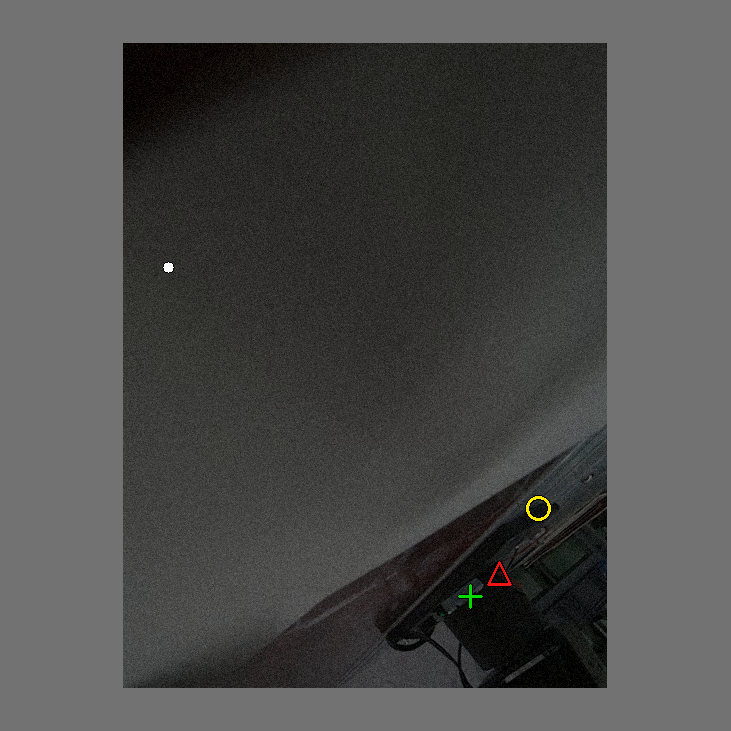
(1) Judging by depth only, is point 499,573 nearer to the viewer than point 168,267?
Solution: No.
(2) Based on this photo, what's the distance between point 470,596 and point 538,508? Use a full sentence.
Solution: The segment joining point 470,596 and point 538,508 has a length of 8.6 centimetres.
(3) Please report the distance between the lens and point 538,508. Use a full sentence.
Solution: Along the camera's viewing axis, point 538,508 is 27.2 centimetres out.
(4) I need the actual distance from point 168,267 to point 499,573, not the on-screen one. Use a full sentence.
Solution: Measured in 3D, the distance from point 168,267 to point 499,573 is 32.2 centimetres.
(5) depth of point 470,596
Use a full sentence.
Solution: The z-distance from the camera to point 470,596 is 28.7 centimetres.
